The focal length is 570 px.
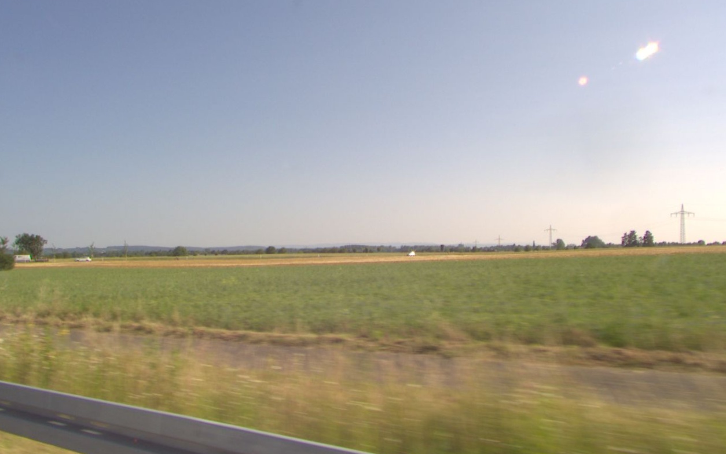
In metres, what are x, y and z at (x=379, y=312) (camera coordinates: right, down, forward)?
(0.37, 1.89, 12.87)

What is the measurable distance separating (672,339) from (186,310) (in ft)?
41.0

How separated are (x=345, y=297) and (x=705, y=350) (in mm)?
11312

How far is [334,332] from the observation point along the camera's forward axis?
11.7 m

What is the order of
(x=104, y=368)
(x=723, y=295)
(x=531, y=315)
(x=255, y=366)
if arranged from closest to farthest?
(x=104, y=368) < (x=255, y=366) < (x=531, y=315) < (x=723, y=295)

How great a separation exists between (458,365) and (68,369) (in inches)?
210

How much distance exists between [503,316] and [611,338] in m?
2.16

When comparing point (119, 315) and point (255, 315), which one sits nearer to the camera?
point (255, 315)

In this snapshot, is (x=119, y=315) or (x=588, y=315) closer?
(x=588, y=315)

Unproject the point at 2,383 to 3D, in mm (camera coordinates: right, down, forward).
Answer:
(-4382, 1829, 6688)

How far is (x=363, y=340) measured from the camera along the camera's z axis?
1052cm

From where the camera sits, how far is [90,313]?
15.8m

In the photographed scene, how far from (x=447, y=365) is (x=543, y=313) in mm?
4726

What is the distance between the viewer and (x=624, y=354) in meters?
8.32

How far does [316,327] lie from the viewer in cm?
1207

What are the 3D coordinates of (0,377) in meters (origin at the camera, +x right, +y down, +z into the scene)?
(-4.57, 1.82, 6.95)

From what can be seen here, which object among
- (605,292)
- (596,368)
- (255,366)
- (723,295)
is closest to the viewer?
(596,368)

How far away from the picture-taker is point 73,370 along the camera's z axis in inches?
249

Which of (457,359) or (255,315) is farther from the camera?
(255,315)

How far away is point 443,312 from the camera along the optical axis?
40.4 feet

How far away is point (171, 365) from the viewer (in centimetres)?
641

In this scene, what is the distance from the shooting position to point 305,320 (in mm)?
12583

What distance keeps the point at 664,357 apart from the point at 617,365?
661 mm
